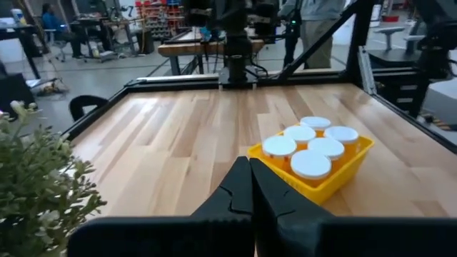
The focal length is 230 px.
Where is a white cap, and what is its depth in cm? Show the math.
Position in the image: (310, 163)
Edges: (290, 164), (330, 164)
Span in the image = 330 - 290 = 40 px
Real span ≈ 4.6 cm
Depth = focal length × real span / span in the image = 230 × 4.6 / 40 = 26.4 cm
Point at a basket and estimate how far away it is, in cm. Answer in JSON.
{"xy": [318, 193], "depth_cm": 26.7}
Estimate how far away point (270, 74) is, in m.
0.77
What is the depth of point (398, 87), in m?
0.69
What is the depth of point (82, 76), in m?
3.88
